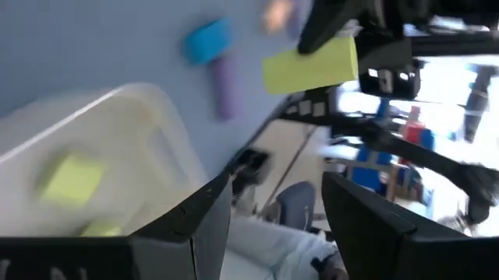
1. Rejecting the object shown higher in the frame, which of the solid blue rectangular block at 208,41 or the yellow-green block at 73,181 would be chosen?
The yellow-green block.
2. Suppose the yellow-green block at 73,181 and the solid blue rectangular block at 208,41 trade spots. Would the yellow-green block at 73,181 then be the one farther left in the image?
No.
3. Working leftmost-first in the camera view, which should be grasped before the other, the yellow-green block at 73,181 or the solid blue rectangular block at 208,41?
The yellow-green block.
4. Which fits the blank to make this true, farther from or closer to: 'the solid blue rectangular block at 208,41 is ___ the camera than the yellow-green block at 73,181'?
Farther from.
